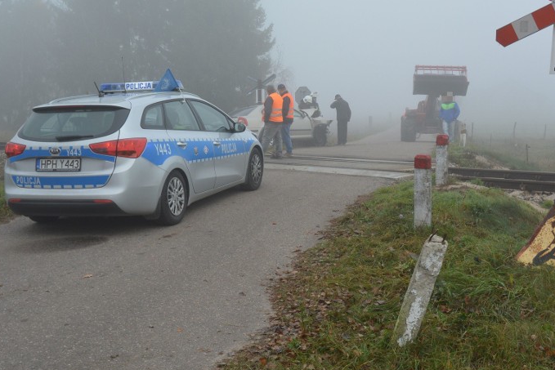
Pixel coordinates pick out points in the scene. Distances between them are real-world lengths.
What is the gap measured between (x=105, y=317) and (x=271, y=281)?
57.4 inches

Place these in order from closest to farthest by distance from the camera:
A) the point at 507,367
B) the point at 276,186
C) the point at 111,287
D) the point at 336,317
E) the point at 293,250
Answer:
the point at 507,367 < the point at 336,317 < the point at 111,287 < the point at 293,250 < the point at 276,186

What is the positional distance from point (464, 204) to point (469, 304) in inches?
110

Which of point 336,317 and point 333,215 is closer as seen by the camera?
point 336,317

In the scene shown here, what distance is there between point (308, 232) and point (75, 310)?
9.87 ft

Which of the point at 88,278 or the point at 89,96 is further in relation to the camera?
the point at 89,96

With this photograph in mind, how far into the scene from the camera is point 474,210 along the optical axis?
6762 mm

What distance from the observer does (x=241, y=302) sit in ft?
16.0

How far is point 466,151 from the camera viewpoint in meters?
16.6

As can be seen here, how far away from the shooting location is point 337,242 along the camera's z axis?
628 cm

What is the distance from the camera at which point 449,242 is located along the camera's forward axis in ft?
18.1

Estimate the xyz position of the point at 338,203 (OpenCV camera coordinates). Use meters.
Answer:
(0.86, 0.26, 8.64)

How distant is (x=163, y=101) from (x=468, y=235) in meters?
4.00

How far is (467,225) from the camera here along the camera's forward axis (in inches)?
248

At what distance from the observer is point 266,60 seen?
131 ft

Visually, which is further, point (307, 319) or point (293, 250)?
point (293, 250)

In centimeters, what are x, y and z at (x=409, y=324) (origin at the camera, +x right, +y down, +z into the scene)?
(81, 86, 380)

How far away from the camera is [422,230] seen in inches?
238

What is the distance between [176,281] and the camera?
5.35 meters

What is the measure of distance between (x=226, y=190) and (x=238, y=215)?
1.88 metres

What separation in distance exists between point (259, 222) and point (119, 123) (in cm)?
202

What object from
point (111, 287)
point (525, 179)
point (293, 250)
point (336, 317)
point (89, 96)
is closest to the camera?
point (336, 317)

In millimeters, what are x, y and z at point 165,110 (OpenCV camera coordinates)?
(-1369, -910, 7568)
